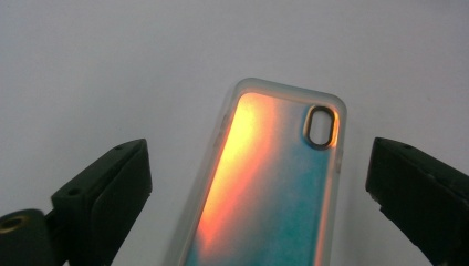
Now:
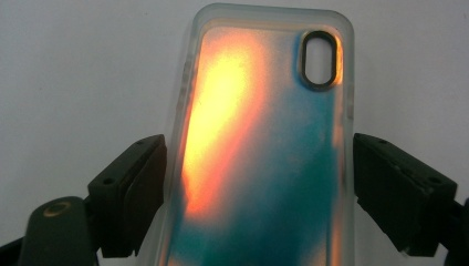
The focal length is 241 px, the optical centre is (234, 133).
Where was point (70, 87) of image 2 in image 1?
[140, 133]
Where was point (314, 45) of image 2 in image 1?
[318, 116]
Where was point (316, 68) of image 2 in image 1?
[318, 133]
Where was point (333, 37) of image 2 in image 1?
[333, 112]
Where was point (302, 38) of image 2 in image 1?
[310, 109]
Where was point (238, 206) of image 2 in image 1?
[259, 230]
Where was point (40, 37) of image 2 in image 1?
[121, 96]
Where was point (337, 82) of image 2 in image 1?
[332, 145]
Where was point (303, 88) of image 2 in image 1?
[306, 145]
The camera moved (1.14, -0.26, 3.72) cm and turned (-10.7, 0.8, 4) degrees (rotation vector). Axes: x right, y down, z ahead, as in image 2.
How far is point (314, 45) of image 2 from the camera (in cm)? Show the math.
Same point in image 1: (318, 116)
Lens distortion: small
With the camera's turn undone = (318, 116) rotated by (10.7, -0.8, -4) degrees = (314, 64)
Parallax in y = 64 - 45 = 19 px
Pixels from centre = 64 - 133 = -69 px
Depth = (focal length * move down - pixels from centre * move ahead) / parallax = (241 * (-0.26) - (-69) * 3.72) / 19 = (-62.66 - (-256.68)) / 19 = 194.02 / 19 = 10.2 cm
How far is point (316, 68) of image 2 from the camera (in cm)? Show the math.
Same point in image 1: (318, 133)
Lens distortion: small
With the camera's turn undone = (318, 133) rotated by (10.7, -0.8, -4) degrees = (314, 82)
Parallax in y = 82 - 68 = 14 px
Pixels from centre = 82 - 133 = -51 px
Depth = (focal length * move down - pixels from centre * move ahead) / parallax = (241 * (-0.26) - (-51) * 3.72) / 14 = (-62.66 - (-189.72)) / 14 = 127.06 / 14 = 9.1 cm
